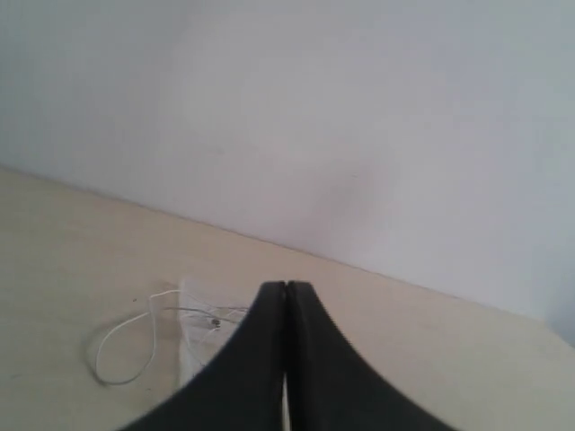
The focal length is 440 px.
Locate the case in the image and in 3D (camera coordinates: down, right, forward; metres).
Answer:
[190,334], at (0.143, -0.099, 0.458)

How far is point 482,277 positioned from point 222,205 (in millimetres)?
586

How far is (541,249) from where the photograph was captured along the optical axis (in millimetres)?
939

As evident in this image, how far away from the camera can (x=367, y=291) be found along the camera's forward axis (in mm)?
741

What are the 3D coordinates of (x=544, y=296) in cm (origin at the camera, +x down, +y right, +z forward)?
(23.1, 59.1, 101.9)

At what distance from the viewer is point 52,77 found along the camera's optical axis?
545 millimetres

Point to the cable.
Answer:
(148, 334)

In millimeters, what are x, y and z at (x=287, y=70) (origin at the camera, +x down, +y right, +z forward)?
(-173, 3, 612)

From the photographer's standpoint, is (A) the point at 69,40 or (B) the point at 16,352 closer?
(B) the point at 16,352

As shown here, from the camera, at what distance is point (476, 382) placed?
2.049 feet

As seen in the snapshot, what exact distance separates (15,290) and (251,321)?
405 mm

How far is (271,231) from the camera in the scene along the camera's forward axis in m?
0.740

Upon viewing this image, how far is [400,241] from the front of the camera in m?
0.826

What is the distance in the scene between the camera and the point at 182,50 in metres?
0.565

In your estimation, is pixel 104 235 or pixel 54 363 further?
pixel 104 235

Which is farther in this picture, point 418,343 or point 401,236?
point 401,236

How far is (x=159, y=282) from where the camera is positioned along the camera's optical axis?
0.518 m

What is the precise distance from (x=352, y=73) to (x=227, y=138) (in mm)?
204

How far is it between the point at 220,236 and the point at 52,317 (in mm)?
314
